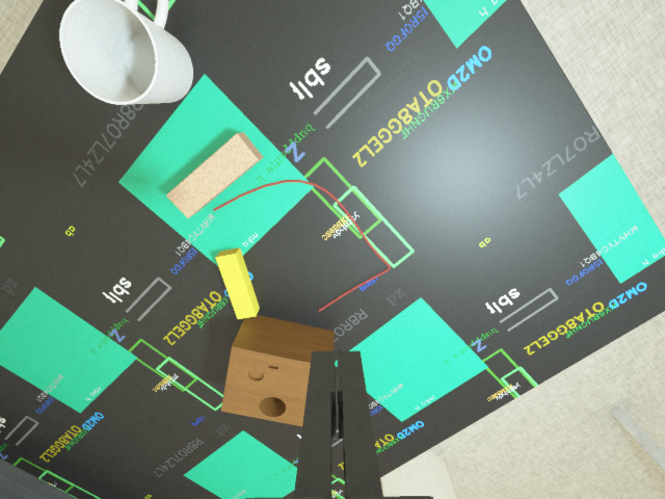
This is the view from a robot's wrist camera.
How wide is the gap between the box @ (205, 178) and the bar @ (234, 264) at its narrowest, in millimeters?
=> 60
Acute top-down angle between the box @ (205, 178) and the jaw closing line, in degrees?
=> 36
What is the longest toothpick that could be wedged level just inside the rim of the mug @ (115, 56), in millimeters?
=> 78
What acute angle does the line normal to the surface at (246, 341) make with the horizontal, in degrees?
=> 0
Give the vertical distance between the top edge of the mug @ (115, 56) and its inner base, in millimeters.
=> 82
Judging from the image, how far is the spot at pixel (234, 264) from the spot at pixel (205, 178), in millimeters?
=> 116
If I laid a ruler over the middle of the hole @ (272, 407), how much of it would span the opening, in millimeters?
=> 37
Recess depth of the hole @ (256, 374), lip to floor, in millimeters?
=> 4
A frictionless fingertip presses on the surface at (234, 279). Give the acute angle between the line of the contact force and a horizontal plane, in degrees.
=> 90
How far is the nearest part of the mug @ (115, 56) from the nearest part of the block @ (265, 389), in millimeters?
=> 285
